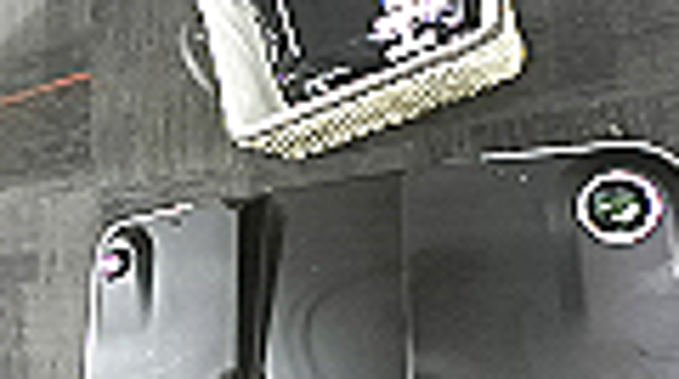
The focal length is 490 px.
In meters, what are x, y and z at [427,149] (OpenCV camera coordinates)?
(0.129, -0.058, 0.731)

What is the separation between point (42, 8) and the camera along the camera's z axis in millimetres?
1142

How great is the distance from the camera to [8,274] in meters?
1.129

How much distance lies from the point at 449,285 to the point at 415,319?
4.2 centimetres

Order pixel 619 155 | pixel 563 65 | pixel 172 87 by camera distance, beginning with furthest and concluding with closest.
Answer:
pixel 172 87
pixel 563 65
pixel 619 155

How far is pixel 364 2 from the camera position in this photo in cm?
62.3

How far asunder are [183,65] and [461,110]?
54.3 centimetres

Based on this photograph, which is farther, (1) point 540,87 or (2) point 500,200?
(1) point 540,87

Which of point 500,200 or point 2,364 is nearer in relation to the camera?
point 500,200

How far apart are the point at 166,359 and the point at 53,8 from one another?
3.135 ft

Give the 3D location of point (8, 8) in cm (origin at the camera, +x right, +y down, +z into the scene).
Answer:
(-81.1, -44.4, 120.1)

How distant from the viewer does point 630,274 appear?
1.183 ft

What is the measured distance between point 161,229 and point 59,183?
2.057 feet

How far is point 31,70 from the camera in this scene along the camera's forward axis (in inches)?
45.14

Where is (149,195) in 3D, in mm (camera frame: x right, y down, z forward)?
(-370, 11, 958)

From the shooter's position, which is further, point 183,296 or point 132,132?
point 132,132

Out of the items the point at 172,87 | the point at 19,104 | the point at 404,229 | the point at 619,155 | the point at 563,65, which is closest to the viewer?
the point at 619,155

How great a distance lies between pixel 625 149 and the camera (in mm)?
391

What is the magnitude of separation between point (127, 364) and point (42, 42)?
2.951ft

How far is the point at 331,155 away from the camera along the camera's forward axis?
79.7 centimetres

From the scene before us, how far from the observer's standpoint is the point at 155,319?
0.565 m

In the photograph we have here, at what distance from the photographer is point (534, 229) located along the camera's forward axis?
0.401 m

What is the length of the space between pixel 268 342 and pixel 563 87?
1.618ft
